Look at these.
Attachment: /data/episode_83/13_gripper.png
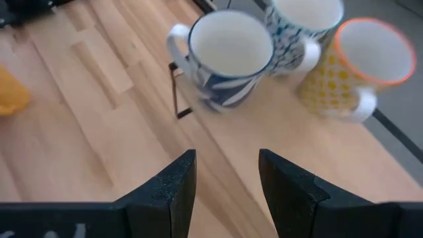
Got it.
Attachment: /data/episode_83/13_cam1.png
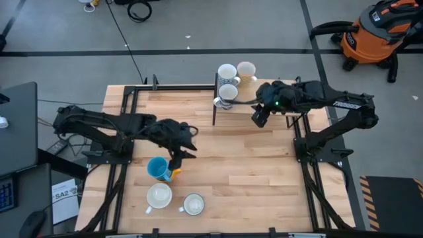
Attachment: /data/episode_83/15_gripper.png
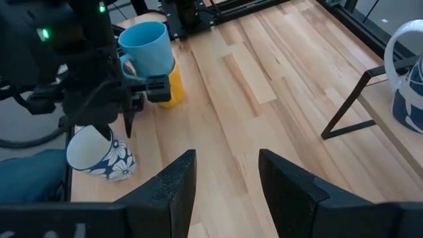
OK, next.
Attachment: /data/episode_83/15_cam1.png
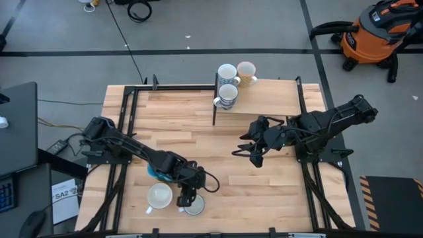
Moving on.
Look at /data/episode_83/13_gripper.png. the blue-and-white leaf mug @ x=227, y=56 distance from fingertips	0.14m
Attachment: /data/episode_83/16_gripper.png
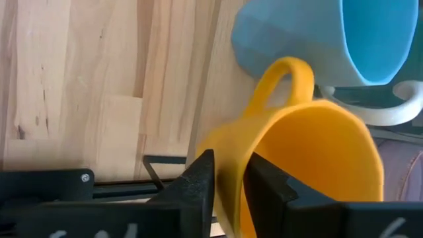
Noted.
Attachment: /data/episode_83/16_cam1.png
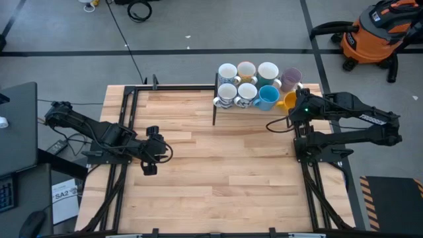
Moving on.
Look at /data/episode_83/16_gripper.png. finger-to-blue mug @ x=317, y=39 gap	0.09m
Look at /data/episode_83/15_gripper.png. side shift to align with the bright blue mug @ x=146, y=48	Left by 0.12m
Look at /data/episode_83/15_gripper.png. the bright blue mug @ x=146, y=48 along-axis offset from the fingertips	0.29m
